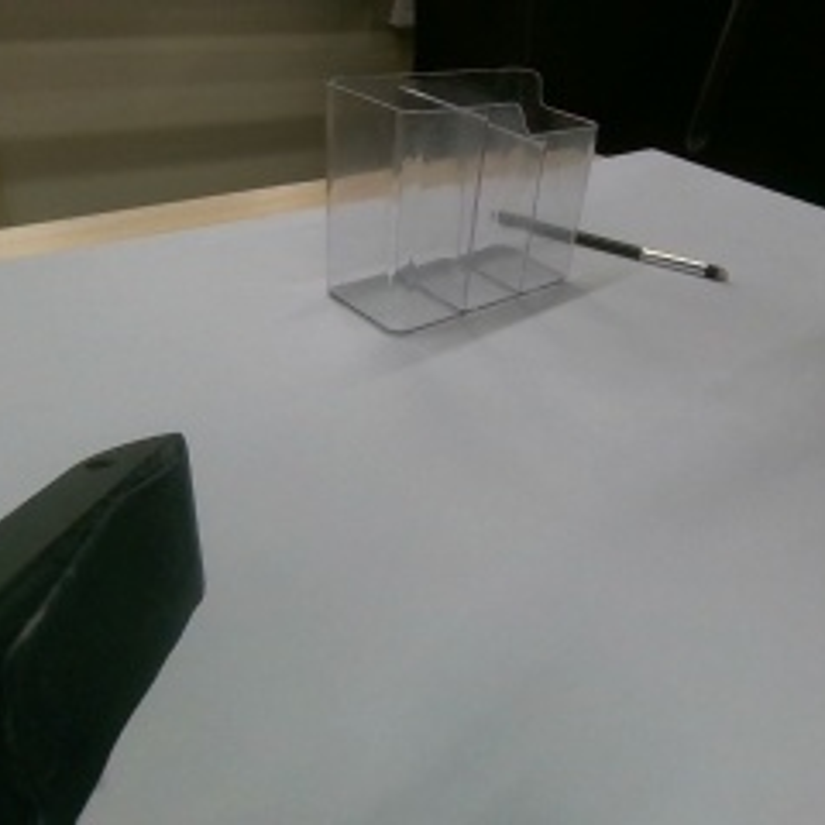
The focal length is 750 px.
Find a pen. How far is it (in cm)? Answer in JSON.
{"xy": [706, 269], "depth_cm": 44.2}
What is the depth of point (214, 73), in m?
1.45
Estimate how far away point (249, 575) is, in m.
0.22
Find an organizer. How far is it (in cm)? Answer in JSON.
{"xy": [458, 163], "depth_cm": 31.4}
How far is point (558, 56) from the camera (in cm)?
120.0
